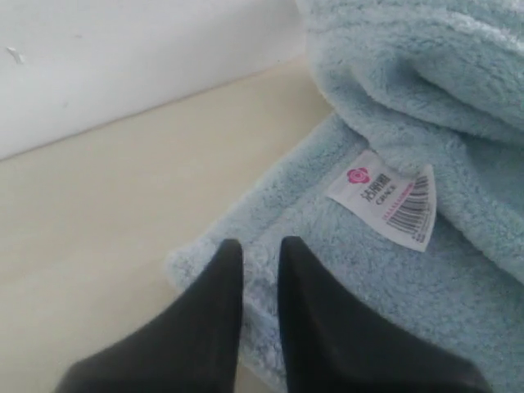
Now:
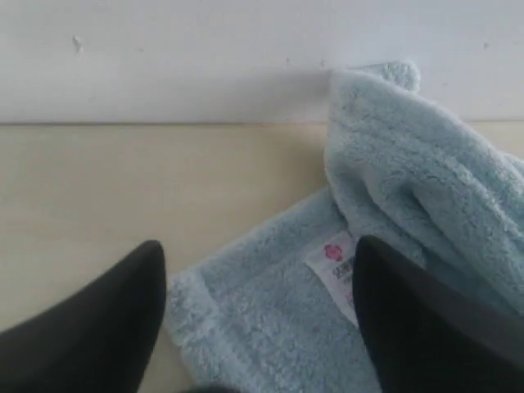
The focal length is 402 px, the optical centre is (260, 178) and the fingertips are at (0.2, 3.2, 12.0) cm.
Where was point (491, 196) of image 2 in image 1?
[508, 35]
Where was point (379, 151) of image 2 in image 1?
[357, 40]
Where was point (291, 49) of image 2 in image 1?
out of view
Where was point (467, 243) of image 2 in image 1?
[501, 104]
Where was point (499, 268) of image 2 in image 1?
out of view
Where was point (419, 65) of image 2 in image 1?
out of view
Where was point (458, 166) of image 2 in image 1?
[451, 16]
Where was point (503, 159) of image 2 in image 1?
out of view
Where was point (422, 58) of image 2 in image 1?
out of view
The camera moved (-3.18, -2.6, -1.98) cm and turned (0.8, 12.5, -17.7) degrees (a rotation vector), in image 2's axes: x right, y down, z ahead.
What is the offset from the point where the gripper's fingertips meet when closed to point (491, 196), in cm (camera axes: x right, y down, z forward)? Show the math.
Match in image 1: (508, 35)
Lens distortion: small
Without the rotation = (508, 35) rotated by (-0.8, -12.5, 17.7) degrees = (426, 117)
Parallax in y = 117 - 196 = -79 px
Pixels from centre = 117 - 178 = -61 px
Depth = (focal length · move down - pixels from centre · move ahead) / parallax = (402 · (-2.6) - (-61) · (-1.98)) / (-79) = (-1045.2 - 120.78) / (-79) = -1165.98 / (-79) = 14.8 cm
Right of the camera = (x - centre x) · depth / focal length = (491 - 260) · 14.8 / 402 = 8.5 cm
Down from the camera = (y - centre y) · depth / focal length = (196 - 178) · 14.8 / 402 = 0.7 cm
Offset = (right, down, depth) - fingertips = (8.5, 0.7, 14.8) - (0.2, 3.2, 12.0) = (8.3, -2.5, 2.8) cm
Between the fingers? no
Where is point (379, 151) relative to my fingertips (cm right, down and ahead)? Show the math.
Match in image 1: (357, 40)
Lens distortion: small
Without the rotation = (357, 40) rotated by (-0.8, -12.5, 17.7) degrees = (303, 73)
Parallax in y = 73 - 151 = -78 px
Pixels from centre = 73 - 178 = -105 px
Depth = (focal length · move down - pixels from centre · move ahead) / parallax = (402 · (-2.6) - (-105) · (-1.98)) / (-78) = (-1045.2 - 207.9) / (-78) = -1253.1 / (-78) = 16.1 cm
Right of the camera = (x - centre x) · depth / focal length = (379 - 260) · 16.1 / 402 = 4.8 cm
Down from the camera = (y - centre y) · depth / focal length = (151 - 178) · 16.1 / 402 = -1.1 cm
Offset = (right, down, depth) - fingertips = (4.8, -1.1, 16.1) - (0.2, 3.2, 12.0) = (4.6, -4.3, 4.1) cm
Between the fingers? no
